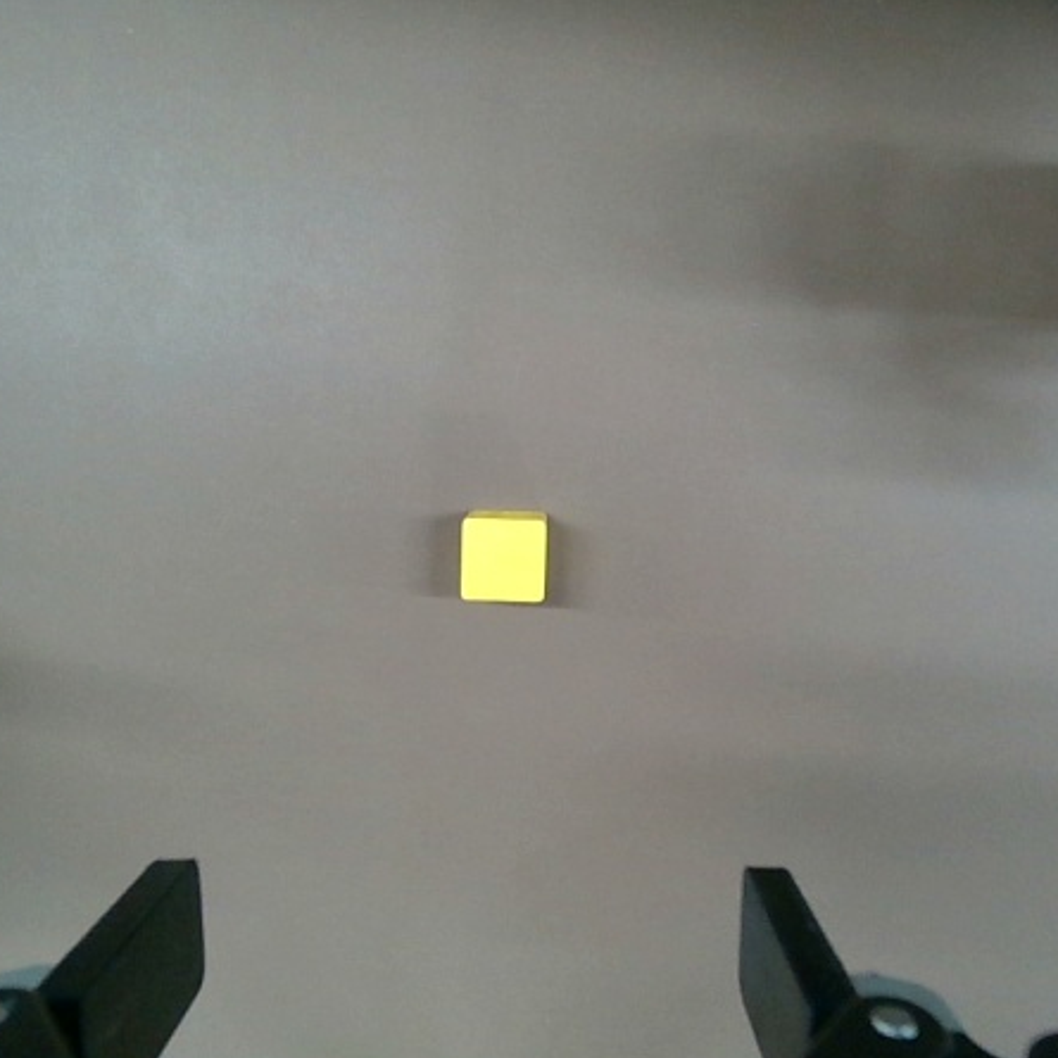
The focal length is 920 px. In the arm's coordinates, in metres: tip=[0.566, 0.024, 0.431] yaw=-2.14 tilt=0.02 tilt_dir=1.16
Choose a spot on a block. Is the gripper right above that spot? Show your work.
Block: at (502, 562)
Where the gripper would land: (531, 579)
Error right in the picture ≈ -0.017 m
Error up in the picture ≈ 0.010 m
Picture right, in the arm's axes = (cos(yaw), sin(yaw)) = (cos(-2.14), sin(-2.14)) = (-0.539, -0.842)
Picture up, in the arm's axes = (-sin(yaw), cos(yaw)) = (0.842, -0.539)
Move = error right * picture right + error up * picture up = -0.017 * (-0.539, -0.842) + 0.010 * (0.842, -0.539) = (0.018, 0.009) m
New position = tip + move = (0.566, 0.024) + (0.018, 0.009) = (0.584, 0.033) m
Length of the move = sqrt(0.018^2 + 0.009^2) = 0.02012 m
Lined up (within 0.02 m)? 0.02012 >= 0.02, so no
